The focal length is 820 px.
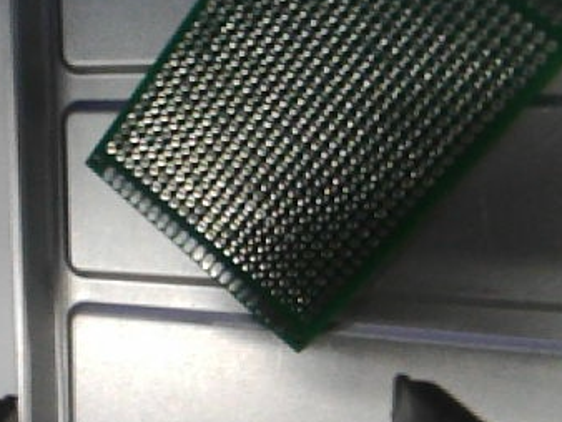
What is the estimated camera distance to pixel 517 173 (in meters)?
0.15

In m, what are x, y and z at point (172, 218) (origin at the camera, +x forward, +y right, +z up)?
(0.169, -0.023, -0.002)

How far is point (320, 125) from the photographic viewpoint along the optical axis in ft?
0.53

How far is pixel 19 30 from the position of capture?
16.9 cm

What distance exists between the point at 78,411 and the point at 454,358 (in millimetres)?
83

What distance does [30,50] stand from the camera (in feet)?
0.56

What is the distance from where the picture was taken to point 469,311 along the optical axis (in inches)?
6.26

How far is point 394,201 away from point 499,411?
4.4 centimetres

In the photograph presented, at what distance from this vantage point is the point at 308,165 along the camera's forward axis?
0.531ft

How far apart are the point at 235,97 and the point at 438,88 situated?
3.8 cm

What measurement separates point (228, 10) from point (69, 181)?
5.0 centimetres

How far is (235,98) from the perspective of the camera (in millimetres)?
163

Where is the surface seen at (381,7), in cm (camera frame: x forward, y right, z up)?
(15.6, 1.8, 3.8)

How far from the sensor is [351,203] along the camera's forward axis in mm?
161

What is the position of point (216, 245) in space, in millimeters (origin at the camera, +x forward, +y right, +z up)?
(168, -13, -7)

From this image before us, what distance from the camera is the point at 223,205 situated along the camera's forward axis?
0.546 feet
